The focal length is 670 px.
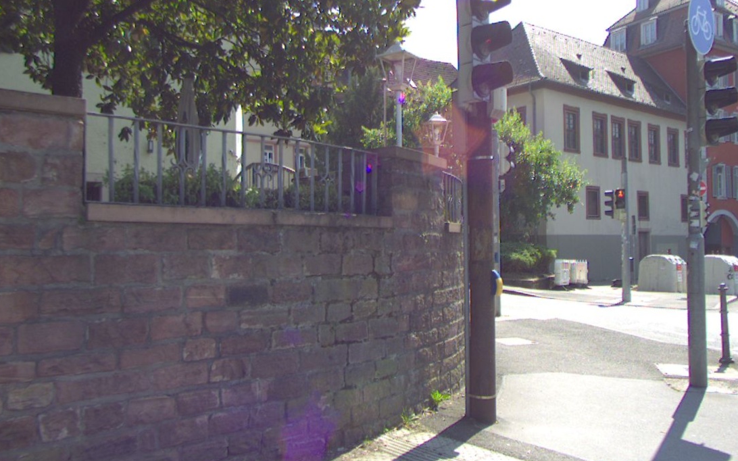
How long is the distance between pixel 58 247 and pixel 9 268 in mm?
246

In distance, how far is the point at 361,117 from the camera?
104 feet

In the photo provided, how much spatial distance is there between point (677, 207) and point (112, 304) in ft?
146

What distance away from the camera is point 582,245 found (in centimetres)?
3550

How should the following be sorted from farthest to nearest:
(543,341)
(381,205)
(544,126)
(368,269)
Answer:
(544,126)
(543,341)
(381,205)
(368,269)

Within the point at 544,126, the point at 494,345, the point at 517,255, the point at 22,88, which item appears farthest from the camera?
the point at 544,126

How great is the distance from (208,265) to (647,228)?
132 ft

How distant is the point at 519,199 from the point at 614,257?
452 inches

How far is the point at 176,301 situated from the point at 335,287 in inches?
44.8

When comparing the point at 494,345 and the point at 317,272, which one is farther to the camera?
the point at 494,345

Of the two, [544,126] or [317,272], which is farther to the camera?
[544,126]

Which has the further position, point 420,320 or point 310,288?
point 420,320

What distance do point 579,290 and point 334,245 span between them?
67.5 feet

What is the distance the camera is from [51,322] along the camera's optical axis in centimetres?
311

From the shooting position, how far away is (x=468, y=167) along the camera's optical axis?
17.3 feet

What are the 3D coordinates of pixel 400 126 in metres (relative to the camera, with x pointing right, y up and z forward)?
(0.25, 0.82, 5.54)

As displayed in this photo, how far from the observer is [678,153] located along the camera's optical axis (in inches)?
1712

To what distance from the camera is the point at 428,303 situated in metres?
5.37

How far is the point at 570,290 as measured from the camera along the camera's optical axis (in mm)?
23425

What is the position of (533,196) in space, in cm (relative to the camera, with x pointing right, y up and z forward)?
(652, 130, 2726)

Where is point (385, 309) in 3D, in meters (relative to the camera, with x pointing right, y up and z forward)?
(0.11, -0.54, 4.81)

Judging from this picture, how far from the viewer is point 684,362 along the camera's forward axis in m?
7.88

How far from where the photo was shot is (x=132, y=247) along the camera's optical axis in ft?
11.2
